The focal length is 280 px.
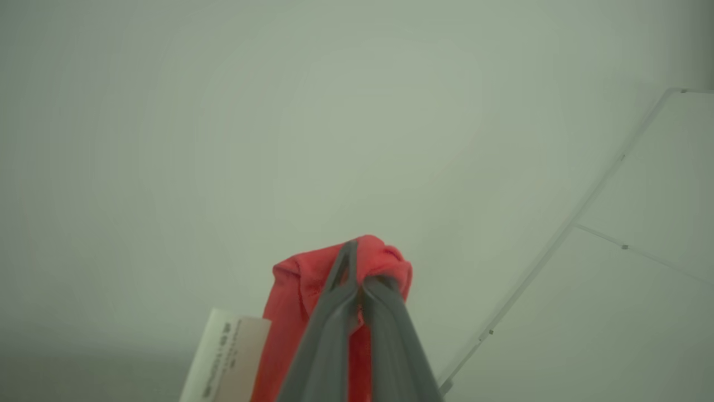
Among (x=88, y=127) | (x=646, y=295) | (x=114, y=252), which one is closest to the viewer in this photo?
(x=88, y=127)

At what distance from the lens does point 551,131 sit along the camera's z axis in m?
0.661

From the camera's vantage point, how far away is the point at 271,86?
1.431 ft

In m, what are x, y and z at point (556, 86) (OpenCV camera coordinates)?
(0.462, -0.310, 0.614)

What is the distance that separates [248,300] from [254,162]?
298 mm

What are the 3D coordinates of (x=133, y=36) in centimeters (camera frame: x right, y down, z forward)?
(-29.4, -24.5, 35.0)

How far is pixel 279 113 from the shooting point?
457mm

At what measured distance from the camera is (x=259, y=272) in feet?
1.864

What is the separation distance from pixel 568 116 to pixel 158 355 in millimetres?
1092

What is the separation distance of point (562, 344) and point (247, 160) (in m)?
0.897

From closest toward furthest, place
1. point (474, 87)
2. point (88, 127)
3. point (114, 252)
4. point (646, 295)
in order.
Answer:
1. point (88, 127)
2. point (114, 252)
3. point (474, 87)
4. point (646, 295)

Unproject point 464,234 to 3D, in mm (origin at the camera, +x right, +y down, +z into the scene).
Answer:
(282, 31, 708)

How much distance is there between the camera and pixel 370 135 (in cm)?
52.3

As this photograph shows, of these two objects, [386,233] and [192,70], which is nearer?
[192,70]

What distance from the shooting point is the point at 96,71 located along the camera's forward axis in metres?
0.350

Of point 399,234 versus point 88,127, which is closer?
point 88,127

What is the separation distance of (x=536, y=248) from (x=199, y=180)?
2.980 ft

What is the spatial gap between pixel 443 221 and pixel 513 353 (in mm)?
465

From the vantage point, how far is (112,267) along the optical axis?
18.41 inches

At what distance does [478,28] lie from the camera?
493mm

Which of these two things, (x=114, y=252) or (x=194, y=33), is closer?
(x=194, y=33)

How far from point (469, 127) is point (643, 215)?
0.566 m

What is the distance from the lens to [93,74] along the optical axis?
0.350m
